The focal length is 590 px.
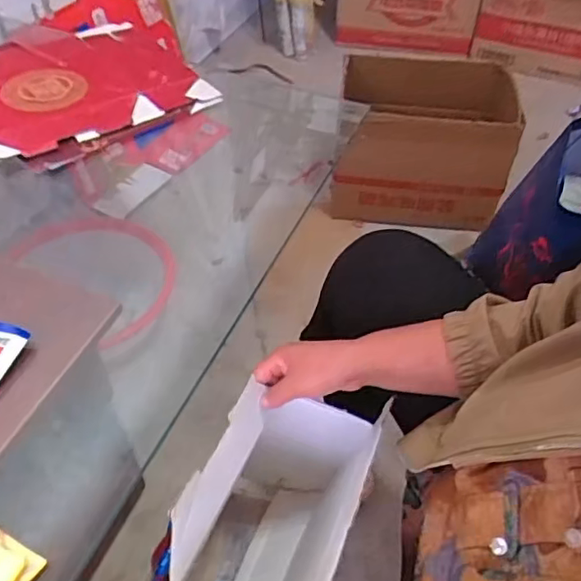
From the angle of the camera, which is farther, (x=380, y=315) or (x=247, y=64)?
(x=247, y=64)

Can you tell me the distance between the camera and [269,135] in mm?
1750

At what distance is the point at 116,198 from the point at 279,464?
934 millimetres

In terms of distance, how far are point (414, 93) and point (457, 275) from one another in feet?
2.701

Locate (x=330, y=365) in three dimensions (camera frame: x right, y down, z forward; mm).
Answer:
(41, 77, 612)

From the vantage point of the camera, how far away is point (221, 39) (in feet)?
6.366

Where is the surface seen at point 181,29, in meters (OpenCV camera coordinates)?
(-0.326, -0.783, 1.776)

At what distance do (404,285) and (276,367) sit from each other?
200 mm

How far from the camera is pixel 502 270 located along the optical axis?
2.768 feet

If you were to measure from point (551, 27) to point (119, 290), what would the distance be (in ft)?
5.026

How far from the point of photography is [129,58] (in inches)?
41.68

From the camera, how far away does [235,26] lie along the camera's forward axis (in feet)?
6.388

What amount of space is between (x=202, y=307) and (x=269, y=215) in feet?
1.048

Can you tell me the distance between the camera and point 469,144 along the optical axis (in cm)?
128.3

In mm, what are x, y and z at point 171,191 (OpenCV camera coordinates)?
(-322, -267, 1599)

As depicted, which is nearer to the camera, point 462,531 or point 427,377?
point 462,531

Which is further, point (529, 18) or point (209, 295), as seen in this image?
point (529, 18)

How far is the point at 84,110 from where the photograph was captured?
0.931 meters

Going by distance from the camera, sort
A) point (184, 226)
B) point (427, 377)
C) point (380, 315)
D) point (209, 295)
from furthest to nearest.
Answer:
point (184, 226)
point (209, 295)
point (380, 315)
point (427, 377)

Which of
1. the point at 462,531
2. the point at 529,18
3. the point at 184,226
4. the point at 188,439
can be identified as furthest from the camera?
the point at 529,18

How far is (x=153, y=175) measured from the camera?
1.559 meters

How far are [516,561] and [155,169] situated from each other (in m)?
1.394

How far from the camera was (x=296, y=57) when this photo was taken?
1.925m
